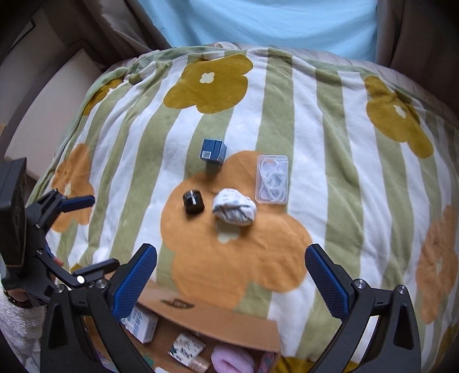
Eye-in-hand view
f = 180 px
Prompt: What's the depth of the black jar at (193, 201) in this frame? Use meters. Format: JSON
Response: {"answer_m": 0.303}

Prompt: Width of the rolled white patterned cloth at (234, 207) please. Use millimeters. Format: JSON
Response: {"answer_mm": 50}

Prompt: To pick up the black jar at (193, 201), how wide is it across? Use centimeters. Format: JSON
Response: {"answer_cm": 3.6}

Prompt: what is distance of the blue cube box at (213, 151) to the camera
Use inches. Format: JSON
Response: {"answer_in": 11.9}

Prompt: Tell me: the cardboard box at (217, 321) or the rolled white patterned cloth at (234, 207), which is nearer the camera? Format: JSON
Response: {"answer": "cardboard box"}

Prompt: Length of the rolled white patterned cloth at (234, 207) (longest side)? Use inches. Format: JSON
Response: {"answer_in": 2.8}

